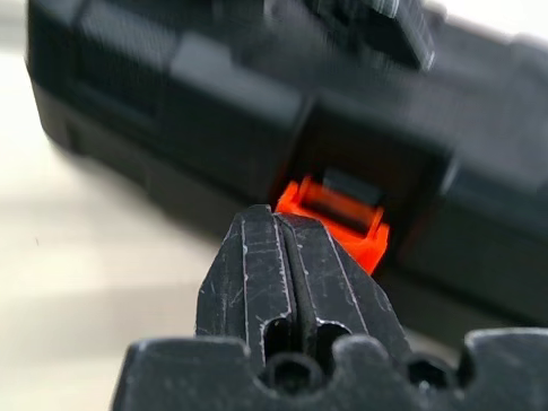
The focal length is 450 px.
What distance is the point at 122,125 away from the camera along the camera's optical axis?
0.452 ft

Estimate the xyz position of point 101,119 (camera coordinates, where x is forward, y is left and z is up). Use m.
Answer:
(0.140, 0.056, 0.028)

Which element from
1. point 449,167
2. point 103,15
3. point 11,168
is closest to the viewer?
point 449,167

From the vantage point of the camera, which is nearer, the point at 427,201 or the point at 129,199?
the point at 427,201

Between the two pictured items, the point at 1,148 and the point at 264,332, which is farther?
the point at 1,148

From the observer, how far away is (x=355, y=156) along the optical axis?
114mm

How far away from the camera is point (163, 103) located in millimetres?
127

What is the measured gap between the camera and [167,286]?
14.1 centimetres

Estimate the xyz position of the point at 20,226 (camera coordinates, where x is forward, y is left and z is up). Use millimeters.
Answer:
(140, 83, -7)

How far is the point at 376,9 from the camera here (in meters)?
0.124

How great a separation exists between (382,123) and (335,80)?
0.023m

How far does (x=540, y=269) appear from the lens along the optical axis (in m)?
0.109

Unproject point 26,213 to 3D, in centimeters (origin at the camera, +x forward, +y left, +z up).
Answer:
(14.5, 8.4, -0.3)

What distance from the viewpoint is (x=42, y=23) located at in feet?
0.426

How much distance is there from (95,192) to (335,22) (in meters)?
0.101

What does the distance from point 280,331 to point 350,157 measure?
2.47 inches

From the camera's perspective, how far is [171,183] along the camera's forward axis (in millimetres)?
147

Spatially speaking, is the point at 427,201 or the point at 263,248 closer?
the point at 263,248

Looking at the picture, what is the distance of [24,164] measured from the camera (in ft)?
0.523

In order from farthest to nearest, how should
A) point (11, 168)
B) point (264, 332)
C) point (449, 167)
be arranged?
1. point (11, 168)
2. point (449, 167)
3. point (264, 332)

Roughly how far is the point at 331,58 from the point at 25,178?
114 mm

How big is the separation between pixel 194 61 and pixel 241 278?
0.076 metres

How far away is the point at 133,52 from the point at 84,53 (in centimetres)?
1.9
